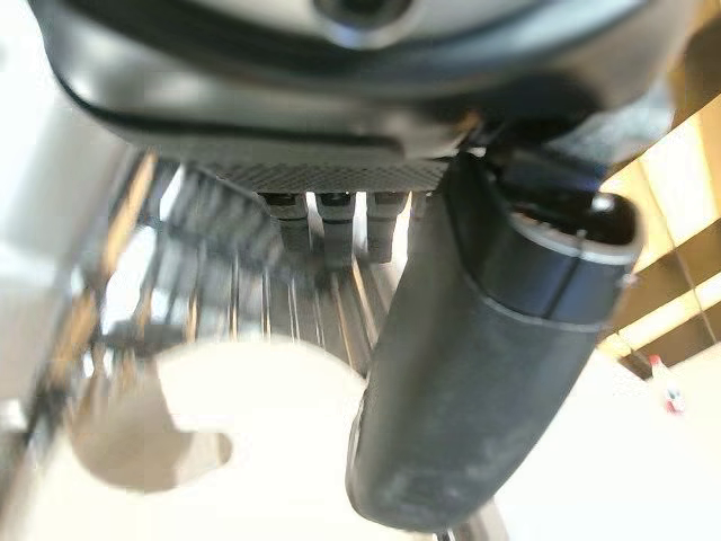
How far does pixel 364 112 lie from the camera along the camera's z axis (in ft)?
0.159

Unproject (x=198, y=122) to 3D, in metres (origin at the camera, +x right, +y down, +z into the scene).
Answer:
(-0.027, -0.025, 0.052)

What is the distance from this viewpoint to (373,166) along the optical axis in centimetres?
6.7

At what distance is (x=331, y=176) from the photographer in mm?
74

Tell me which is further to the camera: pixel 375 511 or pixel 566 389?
pixel 375 511

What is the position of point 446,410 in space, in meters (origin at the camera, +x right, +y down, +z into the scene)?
(0.013, 0.023, 0.065)

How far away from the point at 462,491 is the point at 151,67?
9.6 centimetres

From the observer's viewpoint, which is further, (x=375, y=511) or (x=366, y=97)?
(x=375, y=511)

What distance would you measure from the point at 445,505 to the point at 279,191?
8.7 cm

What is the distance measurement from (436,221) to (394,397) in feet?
0.123

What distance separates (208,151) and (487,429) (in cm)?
7.2

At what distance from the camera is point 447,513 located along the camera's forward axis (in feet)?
0.282

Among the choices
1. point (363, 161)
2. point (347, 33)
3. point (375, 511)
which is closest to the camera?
point (347, 33)

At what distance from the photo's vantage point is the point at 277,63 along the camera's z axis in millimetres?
43

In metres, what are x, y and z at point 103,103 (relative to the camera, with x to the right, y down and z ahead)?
(-0.039, -0.026, 0.049)

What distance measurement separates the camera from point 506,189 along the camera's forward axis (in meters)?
0.052

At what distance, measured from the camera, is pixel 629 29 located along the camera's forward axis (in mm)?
40

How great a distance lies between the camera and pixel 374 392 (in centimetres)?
7.9

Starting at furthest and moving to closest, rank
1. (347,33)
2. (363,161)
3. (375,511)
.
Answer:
1. (375,511)
2. (363,161)
3. (347,33)

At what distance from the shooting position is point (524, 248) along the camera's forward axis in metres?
0.046

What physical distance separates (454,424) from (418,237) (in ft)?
0.119

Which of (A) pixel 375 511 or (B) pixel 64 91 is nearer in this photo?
(B) pixel 64 91
